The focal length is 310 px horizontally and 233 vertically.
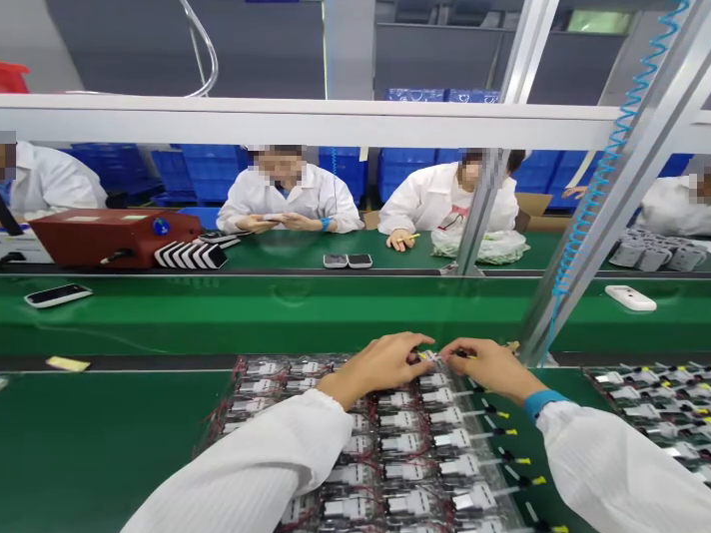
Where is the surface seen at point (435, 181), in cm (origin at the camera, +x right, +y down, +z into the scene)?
(28.1, -39.6, 106.4)

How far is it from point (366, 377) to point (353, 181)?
363.6cm

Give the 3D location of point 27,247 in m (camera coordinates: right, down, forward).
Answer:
(-0.873, -0.071, 0.885)

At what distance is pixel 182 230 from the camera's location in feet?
3.183

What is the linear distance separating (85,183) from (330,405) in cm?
144.7

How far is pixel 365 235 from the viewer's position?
110.6 cm

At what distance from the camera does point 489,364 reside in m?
0.370

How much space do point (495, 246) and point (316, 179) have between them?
25.94 inches

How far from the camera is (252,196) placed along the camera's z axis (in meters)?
1.122

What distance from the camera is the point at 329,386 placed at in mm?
361

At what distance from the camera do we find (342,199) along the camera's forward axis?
1111 millimetres

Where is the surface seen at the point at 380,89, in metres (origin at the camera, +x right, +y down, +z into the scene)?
(0.302, -2.767, 3.533)

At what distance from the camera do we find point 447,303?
4.157 feet

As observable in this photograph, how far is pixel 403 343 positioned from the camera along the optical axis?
41.2 cm

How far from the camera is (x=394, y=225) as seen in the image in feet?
3.577
